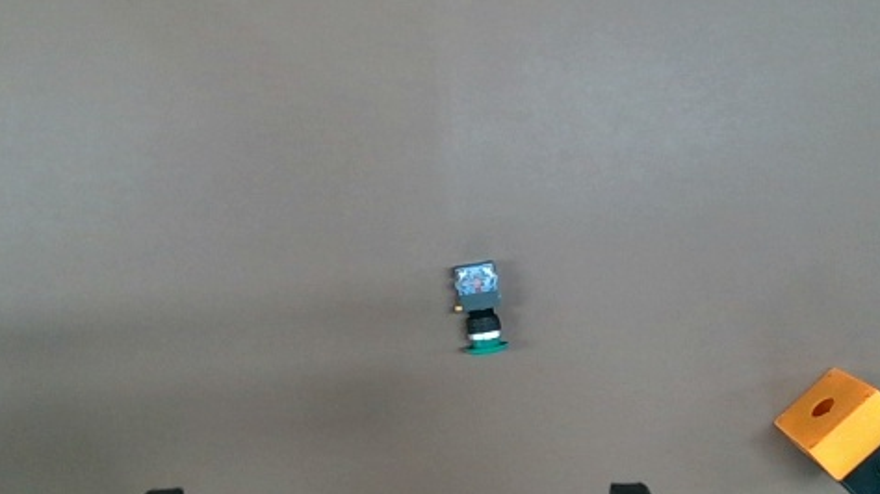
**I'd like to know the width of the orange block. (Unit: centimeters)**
7.2

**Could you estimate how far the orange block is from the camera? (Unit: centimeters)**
55.4

